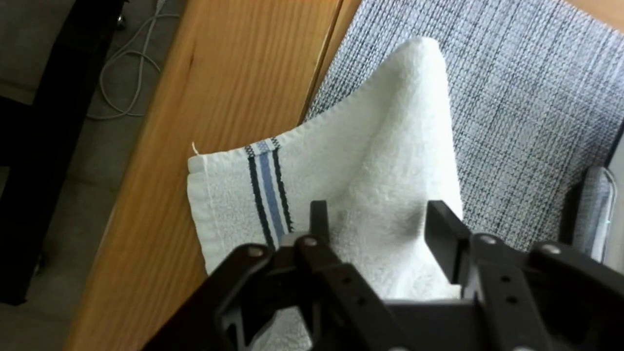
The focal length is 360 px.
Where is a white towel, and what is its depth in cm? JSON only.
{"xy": [401, 176], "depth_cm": 16.6}
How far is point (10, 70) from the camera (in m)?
0.792
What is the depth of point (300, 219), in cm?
20.6
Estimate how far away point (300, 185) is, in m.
0.209
